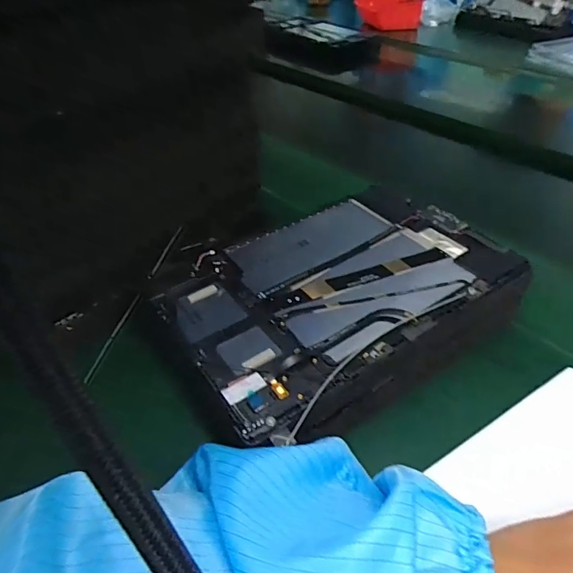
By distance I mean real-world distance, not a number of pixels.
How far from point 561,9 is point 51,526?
4.111ft

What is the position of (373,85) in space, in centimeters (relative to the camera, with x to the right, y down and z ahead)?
(18.8, -43.5, 98.0)

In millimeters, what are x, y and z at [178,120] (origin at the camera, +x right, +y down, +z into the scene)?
(-88, -135, 369)

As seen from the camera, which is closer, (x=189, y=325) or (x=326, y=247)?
(x=189, y=325)

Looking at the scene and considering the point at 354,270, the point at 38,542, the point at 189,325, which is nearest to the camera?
the point at 38,542

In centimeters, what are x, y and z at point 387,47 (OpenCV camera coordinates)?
(21.3, -50.3, 95.7)

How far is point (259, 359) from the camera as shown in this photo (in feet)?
0.856

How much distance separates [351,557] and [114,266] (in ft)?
0.832

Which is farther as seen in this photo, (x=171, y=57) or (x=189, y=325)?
(x=171, y=57)

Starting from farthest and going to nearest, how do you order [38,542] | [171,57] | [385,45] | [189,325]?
[385,45] → [171,57] → [189,325] → [38,542]

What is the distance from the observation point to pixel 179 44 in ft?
1.170

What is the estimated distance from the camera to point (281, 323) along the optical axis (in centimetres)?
28.4

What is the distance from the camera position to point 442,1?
1088 mm

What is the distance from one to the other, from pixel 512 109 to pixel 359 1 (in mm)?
462

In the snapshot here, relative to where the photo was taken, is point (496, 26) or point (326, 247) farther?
point (496, 26)

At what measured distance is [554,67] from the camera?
807 mm

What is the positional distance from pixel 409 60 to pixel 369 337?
909 mm

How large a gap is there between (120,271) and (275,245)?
0.120 m

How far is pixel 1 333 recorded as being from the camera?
201 mm

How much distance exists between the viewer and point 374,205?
38.4 centimetres

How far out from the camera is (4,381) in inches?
9.05

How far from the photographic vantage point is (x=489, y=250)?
1.097 ft

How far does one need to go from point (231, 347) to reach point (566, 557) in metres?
0.193
